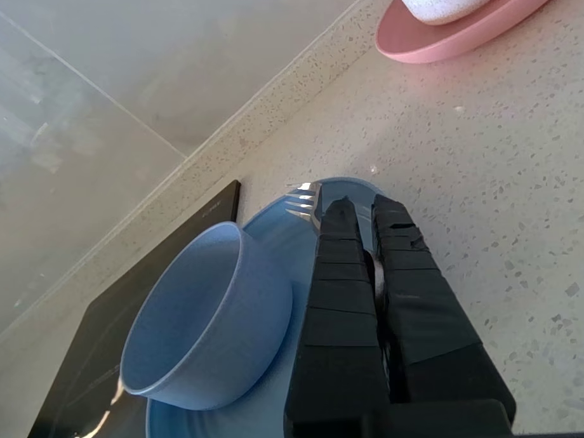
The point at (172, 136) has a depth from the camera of 526 mm.
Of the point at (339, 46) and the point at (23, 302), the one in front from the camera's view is the point at (339, 46).
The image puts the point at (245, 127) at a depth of 505 mm.
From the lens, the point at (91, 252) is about 627 mm away.
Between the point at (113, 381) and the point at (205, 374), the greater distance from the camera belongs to the point at (113, 381).
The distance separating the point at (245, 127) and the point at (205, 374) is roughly 346 mm.
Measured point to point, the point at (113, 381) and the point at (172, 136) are 287 mm apart.
